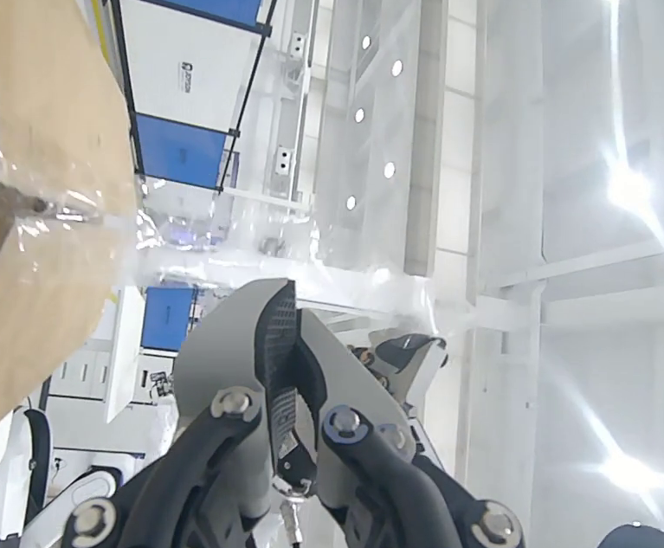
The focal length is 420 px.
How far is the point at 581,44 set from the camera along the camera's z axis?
4.934m

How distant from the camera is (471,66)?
5.855 m

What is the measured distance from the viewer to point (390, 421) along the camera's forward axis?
0.089 metres

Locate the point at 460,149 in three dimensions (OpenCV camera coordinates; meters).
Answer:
(1.656, -1.615, 5.733)

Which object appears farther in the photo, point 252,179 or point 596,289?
point 252,179

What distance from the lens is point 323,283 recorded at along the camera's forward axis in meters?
5.804

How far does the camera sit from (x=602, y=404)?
13.369 ft

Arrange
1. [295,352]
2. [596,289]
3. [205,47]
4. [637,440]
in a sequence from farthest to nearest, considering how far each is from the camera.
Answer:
[596,289] > [637,440] > [205,47] > [295,352]

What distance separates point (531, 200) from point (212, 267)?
13.641 ft

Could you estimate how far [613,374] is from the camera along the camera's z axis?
4.048 m

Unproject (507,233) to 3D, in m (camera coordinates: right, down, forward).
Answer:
(2.172, -0.494, 5.432)

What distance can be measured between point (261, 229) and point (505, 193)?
127.97 inches

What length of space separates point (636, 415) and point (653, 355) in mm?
559

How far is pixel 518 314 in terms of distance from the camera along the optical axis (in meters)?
5.092

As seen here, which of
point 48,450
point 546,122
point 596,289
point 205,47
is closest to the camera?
point 48,450

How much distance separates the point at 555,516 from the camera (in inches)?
164.79

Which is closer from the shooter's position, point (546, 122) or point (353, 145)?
point (546, 122)

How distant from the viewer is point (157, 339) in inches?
239.59

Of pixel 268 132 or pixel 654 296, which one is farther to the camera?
pixel 268 132

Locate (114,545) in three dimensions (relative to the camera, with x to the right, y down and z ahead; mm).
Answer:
(-36, 46, 61)

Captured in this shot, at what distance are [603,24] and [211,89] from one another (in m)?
4.258

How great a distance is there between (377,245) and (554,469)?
3.419 metres

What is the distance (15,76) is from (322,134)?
272.98 inches
